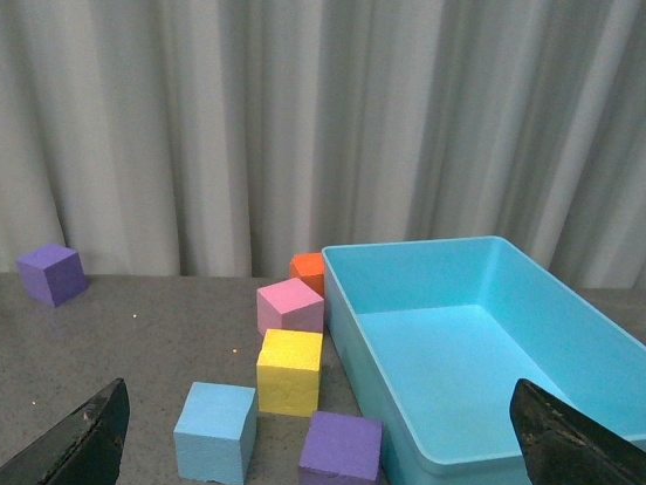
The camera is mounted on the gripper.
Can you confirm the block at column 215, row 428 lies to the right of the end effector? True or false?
false
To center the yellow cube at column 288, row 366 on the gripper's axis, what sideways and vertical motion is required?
Shift 0.7 cm to the right and 21.8 cm down.
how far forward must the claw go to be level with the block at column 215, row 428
Close to 20.2 cm.
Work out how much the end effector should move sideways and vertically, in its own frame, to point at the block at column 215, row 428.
Aligning the claw with the block at column 215, row 428 in gripper coordinates takes 5.6 cm to the left and 22.7 cm down.
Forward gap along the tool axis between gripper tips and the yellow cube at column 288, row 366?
Approximately 27.1 cm.
